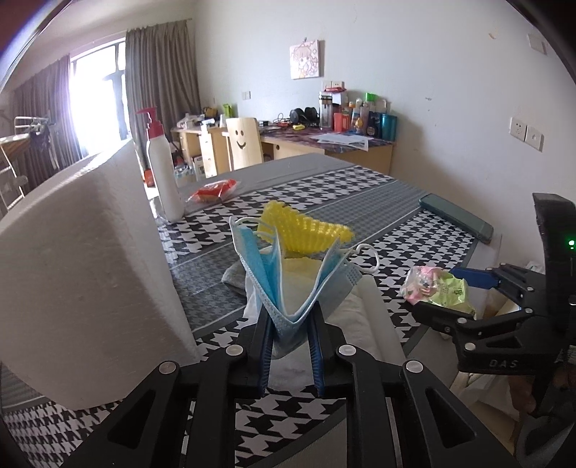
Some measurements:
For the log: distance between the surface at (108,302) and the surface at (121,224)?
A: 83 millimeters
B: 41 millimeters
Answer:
B
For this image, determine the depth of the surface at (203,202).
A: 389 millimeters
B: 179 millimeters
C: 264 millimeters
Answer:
A
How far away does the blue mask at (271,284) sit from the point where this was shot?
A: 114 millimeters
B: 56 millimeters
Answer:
A
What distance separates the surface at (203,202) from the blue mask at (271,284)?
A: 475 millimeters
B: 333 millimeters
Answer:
B
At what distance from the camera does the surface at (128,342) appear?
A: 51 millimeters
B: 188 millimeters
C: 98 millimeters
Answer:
C
